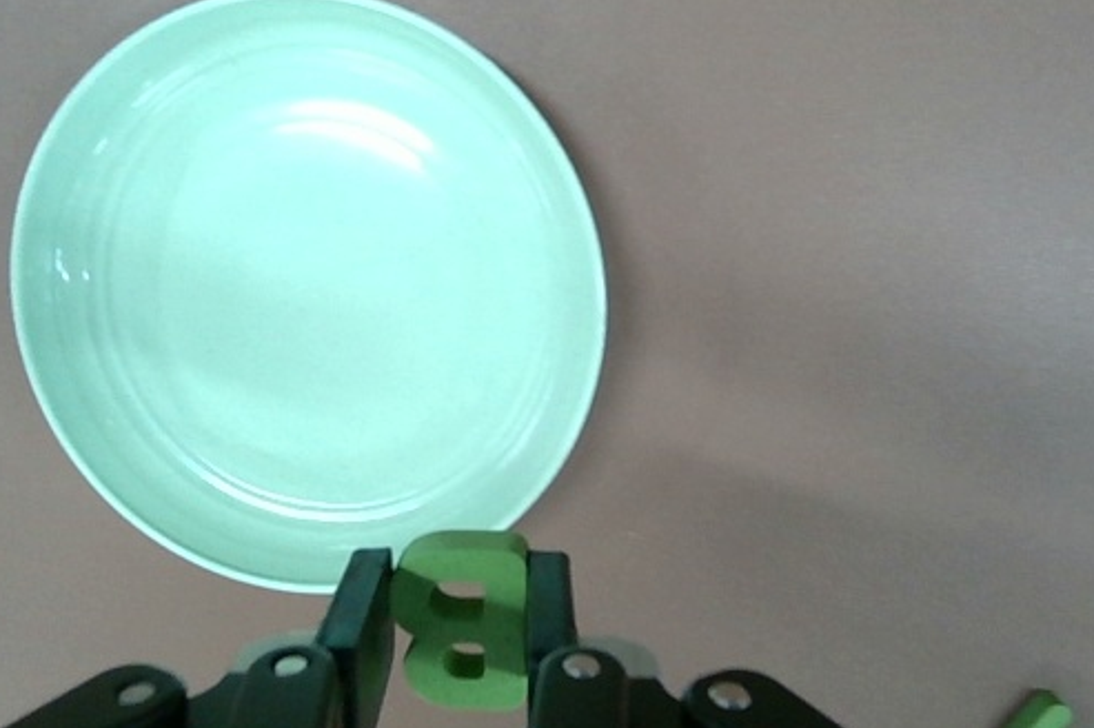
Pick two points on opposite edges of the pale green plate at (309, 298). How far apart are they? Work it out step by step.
Actual size ≈ 19.7 cm
Opposite edges: (32, 377), (579, 185)
Size in pixels = √((579 − 32)² + (377 − 185)²) = 580 px
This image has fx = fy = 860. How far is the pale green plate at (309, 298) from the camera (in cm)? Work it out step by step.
Depth = focal length × actual size ÷ size in pixels = 860 × 19.7 ÷ 580 = 29.2 cm
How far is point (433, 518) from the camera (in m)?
0.30
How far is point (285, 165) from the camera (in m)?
0.29
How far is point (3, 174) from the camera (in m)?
0.31
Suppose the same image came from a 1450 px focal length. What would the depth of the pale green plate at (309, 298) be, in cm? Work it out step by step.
Depth = focal length × actual size ÷ size in pixels = 1450 × 19.7 ÷ 580 = 49.2 cm
